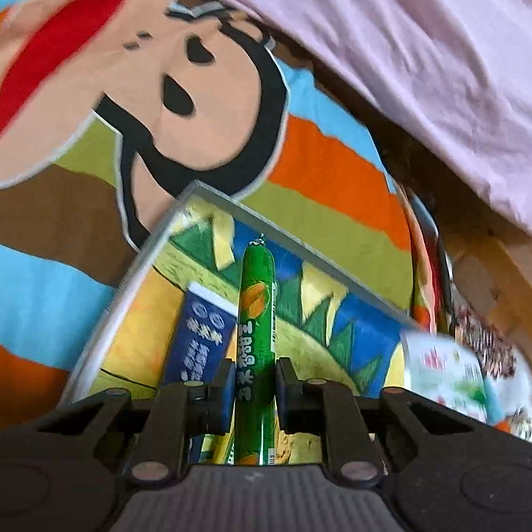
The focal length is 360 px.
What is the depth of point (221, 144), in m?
0.312
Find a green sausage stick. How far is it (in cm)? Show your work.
Location: (256, 328)
Endpoints: (237, 351), (274, 351)
Apparent span = 274 - 237 = 37 px
Real span ≈ 1.6 cm
Depth = focal length × real span / apparent span = 360 × 1.6 / 37 = 15.6 cm
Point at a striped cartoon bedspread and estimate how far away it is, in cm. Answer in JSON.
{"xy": [13, 261], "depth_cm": 17.9}
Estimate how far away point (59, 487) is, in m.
0.049
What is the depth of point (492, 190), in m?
0.481
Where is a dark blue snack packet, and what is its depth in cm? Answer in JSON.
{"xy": [200, 337], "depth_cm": 24.1}
